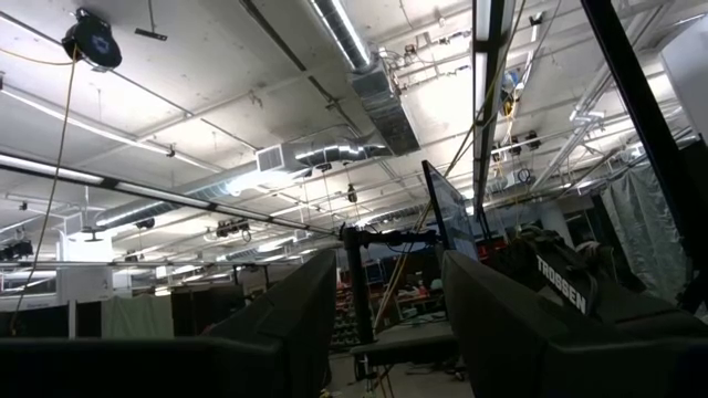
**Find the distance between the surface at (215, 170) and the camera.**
4.18 m

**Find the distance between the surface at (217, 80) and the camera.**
2.88 m

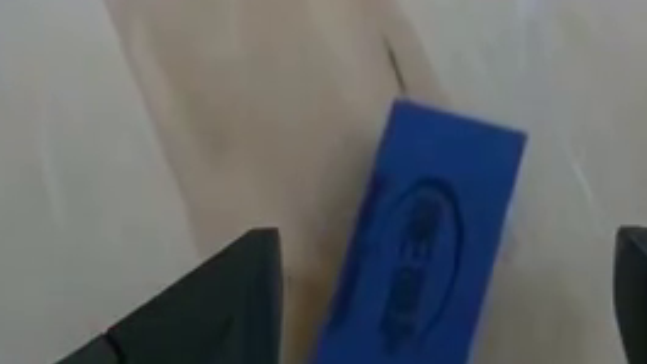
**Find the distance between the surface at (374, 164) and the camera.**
0.12 m

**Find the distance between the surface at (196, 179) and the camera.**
0.12 m

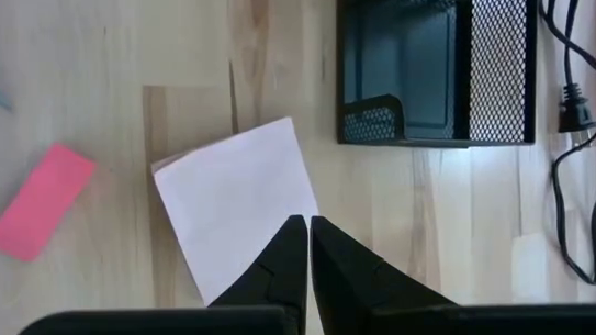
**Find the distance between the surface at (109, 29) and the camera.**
0.16 m

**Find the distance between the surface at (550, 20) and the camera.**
0.29 m

